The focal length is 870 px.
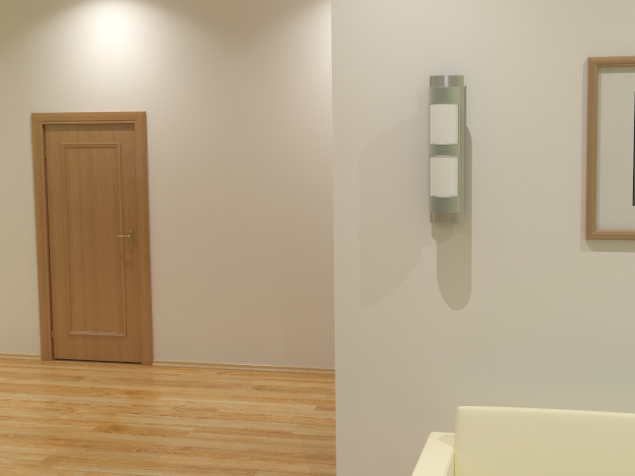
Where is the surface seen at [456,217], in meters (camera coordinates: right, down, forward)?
(0.55, -0.08, 3.42)

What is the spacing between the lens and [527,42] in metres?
3.30

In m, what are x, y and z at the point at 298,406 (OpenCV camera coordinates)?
(-0.13, 1.19, 6.22)

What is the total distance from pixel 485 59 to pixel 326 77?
3538mm

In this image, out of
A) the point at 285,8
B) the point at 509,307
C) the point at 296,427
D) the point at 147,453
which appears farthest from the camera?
the point at 285,8

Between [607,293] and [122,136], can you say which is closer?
[607,293]

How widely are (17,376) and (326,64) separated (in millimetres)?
3521

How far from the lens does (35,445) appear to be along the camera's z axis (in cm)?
559

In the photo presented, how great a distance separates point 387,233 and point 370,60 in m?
0.70

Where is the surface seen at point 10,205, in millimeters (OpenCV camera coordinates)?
(-2614, -285, 7664)

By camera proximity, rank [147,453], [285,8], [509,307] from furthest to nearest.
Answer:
[285,8], [147,453], [509,307]

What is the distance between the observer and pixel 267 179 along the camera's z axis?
7.02m

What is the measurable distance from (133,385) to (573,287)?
4382mm

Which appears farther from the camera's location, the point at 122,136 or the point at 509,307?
the point at 122,136

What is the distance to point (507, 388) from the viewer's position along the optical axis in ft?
11.4

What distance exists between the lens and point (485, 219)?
342 cm

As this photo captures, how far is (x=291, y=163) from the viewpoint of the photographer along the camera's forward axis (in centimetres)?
695

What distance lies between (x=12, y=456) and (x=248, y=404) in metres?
1.61

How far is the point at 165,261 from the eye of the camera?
733 cm

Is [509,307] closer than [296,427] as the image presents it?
Yes

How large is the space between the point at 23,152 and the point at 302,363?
2.97 metres

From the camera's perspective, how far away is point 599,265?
3.32 m

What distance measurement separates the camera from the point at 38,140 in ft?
24.6
